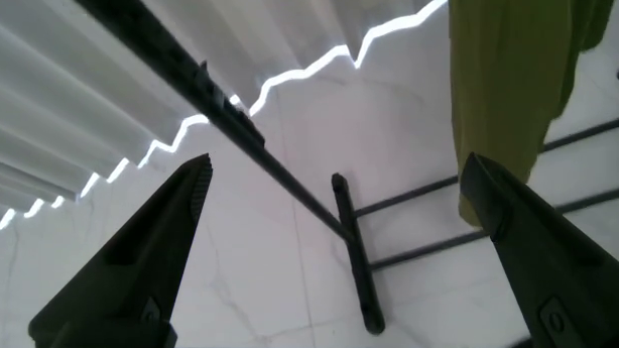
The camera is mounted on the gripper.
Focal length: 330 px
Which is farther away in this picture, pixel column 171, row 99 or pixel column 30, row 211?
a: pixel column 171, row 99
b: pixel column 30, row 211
b
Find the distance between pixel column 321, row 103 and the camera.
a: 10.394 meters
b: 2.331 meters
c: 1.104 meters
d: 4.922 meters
c
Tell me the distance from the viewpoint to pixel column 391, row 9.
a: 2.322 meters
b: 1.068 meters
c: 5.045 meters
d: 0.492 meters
b
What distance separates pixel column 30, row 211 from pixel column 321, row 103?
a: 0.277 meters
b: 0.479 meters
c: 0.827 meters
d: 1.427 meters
d
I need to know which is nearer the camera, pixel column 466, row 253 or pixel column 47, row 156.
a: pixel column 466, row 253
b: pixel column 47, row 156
a
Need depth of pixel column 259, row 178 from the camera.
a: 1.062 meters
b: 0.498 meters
a
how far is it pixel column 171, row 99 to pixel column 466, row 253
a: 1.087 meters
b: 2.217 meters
a
